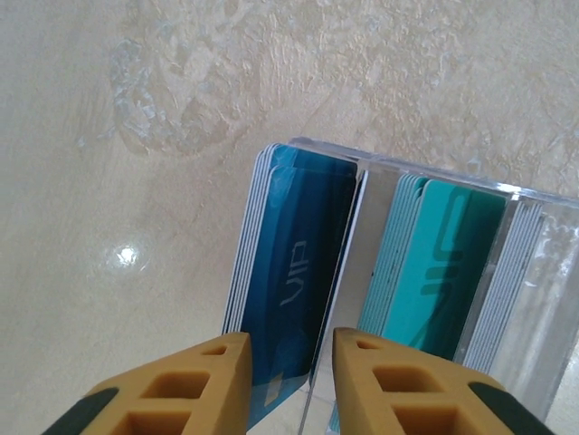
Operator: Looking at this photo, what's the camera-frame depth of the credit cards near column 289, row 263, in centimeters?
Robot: 10.1cm
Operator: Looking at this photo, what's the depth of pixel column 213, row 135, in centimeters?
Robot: 17.3cm
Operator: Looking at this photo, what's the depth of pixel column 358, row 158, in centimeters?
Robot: 15.8cm
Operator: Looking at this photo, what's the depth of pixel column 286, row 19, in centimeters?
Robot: 15.9cm
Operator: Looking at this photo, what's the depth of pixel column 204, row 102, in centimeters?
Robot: 17.2cm
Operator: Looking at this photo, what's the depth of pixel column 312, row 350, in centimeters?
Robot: 13.0cm
